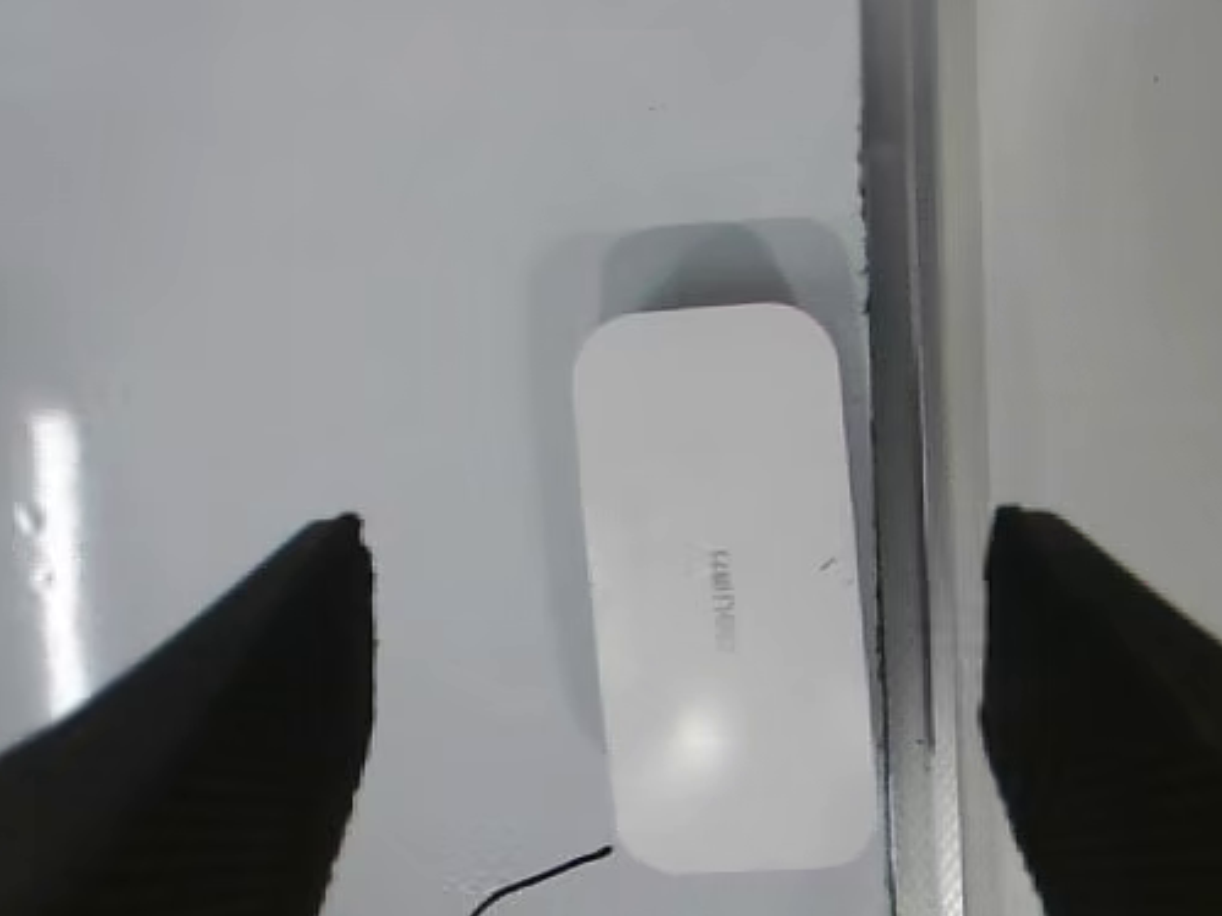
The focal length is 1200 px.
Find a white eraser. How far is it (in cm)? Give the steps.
Pixel: (708, 407)
Edges: (698, 310), (752, 871)
Apparent size = sqrt((752 - 698)^2 + (871 - 310)^2) = 564 px
True size ≈ 13.2 cm
Depth = focal length * true size / apparent size = 1200 * 13.2 / 564 = 28.1 cm
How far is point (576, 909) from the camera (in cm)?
31.4
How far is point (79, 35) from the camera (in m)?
0.308
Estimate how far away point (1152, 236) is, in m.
0.296
